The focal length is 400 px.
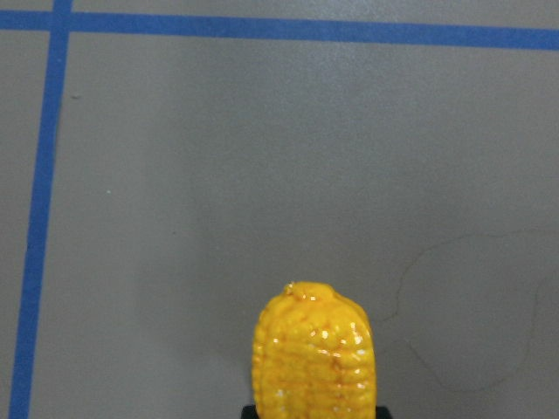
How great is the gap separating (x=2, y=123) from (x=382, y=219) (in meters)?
0.195

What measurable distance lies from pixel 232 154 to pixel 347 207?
61mm

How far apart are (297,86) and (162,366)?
5.88 inches

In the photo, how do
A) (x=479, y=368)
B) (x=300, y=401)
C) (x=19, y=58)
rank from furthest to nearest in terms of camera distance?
1. (x=19, y=58)
2. (x=479, y=368)
3. (x=300, y=401)

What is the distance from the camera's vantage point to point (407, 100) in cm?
19.3

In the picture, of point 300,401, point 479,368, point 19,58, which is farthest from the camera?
point 19,58

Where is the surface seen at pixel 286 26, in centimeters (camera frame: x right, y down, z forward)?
(0.3, -8.9, 19.8)

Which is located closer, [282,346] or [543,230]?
[282,346]

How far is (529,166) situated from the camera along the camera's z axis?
188 mm

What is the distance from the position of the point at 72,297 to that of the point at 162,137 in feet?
0.293

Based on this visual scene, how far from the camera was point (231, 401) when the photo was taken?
19.0cm

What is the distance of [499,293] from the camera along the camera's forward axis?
18.5 cm

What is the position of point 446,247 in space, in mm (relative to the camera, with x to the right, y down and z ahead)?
(78, 18, 188)

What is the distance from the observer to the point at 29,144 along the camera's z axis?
0.662 feet

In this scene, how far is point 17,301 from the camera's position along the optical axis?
0.650 feet

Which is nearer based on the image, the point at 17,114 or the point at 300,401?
the point at 300,401

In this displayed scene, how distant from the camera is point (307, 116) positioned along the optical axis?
195mm

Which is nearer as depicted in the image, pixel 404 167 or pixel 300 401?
pixel 300 401

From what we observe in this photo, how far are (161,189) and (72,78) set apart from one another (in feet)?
0.240

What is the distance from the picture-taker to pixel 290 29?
0.197 m

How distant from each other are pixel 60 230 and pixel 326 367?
145mm

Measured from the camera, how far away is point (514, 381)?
0.183 meters

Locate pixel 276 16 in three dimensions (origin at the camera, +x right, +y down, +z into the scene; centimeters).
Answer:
(-0.2, -9.5, 19.8)
